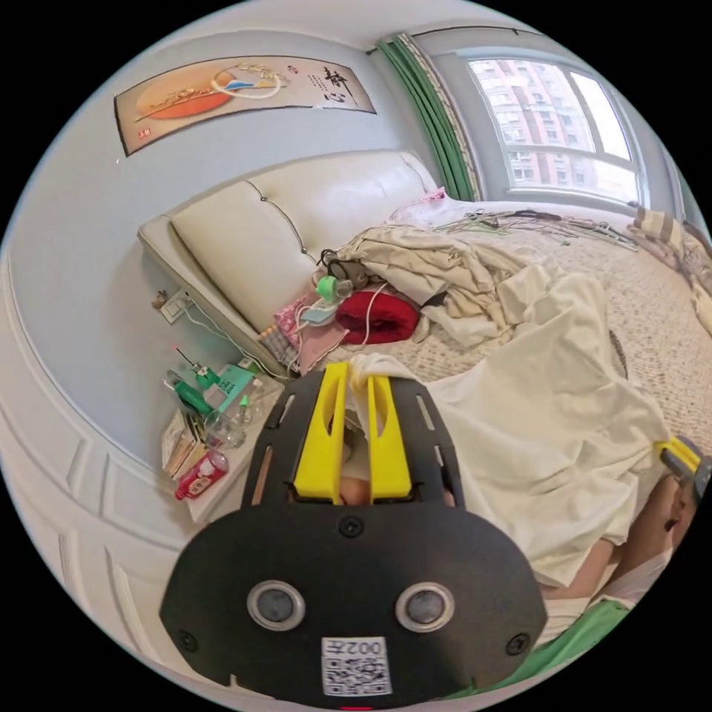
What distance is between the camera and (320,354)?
0.661m

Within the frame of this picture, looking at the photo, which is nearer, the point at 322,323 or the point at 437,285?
the point at 437,285

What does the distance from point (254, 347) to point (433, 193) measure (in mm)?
2002

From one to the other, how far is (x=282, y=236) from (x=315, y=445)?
0.933 m

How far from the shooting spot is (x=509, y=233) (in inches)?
34.47

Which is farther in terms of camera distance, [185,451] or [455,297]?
[185,451]

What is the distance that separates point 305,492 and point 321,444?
0.063 feet

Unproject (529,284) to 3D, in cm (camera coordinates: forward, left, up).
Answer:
(43.2, -45.4, 21.2)

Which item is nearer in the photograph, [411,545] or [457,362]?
[411,545]

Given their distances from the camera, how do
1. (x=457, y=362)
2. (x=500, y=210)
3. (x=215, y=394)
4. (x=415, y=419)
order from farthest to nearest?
(x=500, y=210) → (x=215, y=394) → (x=457, y=362) → (x=415, y=419)

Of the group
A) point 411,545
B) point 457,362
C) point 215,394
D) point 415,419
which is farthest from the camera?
point 215,394

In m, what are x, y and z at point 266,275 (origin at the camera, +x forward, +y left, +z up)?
(0.735, 0.366, 0.345)

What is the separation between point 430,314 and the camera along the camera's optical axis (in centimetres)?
54.2

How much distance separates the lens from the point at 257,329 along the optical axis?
0.786 m

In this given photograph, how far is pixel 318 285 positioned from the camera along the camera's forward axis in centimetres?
63.9

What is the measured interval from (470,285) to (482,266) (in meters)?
0.084

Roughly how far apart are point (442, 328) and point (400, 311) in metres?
0.125

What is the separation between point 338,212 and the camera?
2.997ft

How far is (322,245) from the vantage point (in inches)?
34.76

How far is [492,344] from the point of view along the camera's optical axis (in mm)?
445

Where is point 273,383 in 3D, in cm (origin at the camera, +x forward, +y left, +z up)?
(80.8, 35.2, -7.9)

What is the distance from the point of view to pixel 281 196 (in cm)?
71.8

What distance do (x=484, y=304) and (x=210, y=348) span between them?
43.46 inches
